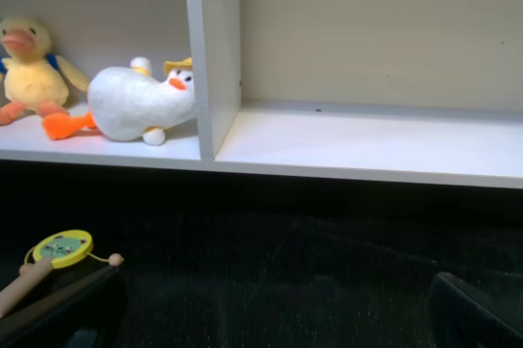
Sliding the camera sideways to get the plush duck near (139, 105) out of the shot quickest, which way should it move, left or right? Right.
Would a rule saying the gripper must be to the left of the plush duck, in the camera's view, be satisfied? No.
